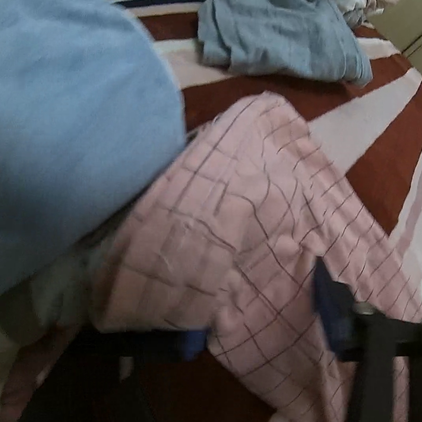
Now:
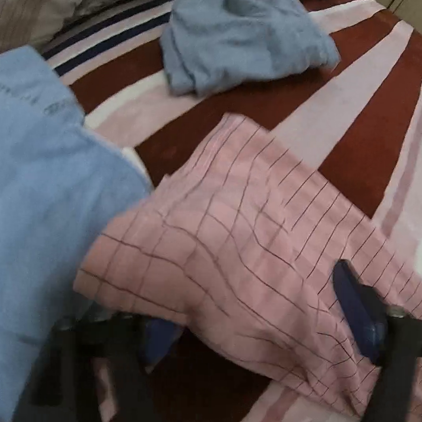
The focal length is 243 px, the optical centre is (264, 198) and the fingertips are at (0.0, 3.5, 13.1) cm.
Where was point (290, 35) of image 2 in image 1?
[335, 39]
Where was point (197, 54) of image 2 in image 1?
[238, 30]
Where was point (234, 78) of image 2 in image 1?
[272, 64]
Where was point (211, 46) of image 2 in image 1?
[255, 26]
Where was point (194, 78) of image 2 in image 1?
[231, 51]
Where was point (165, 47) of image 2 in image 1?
[202, 18]
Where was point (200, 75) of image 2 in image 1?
[237, 50]
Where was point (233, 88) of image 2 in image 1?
[264, 75]
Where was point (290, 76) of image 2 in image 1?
[320, 82]
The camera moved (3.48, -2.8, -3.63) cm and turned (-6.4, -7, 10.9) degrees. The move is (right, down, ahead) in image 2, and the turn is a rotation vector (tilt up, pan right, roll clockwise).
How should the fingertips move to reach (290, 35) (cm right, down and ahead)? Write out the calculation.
In image 1: (335, 39)
Lens distortion: too large to triangulate
Estimated depth ≈ 21.8 cm
Right of the camera ≈ 2.9 cm
Down from the camera ≈ -17.7 cm
From the fingertips = (right, down, depth) - fingertips = (2.9, -17.7, 21.8) - (0.0, 3.5, 13.1) = (2.9, -21.2, 8.7) cm
Would closing now pinch that exact spot? no
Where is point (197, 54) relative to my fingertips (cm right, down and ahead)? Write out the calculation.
In image 1: (238, 30)
Lens distortion: too large to triangulate
Estimated depth ≈ 21.4 cm
Right of the camera ≈ -7.0 cm
Down from the camera ≈ -15.0 cm
From the fingertips = (right, down, depth) - fingertips = (-7.0, -15.0, 21.4) - (0.0, 3.5, 13.1) = (-7.0, -18.5, 8.3) cm
Would closing now pinch that exact spot? no
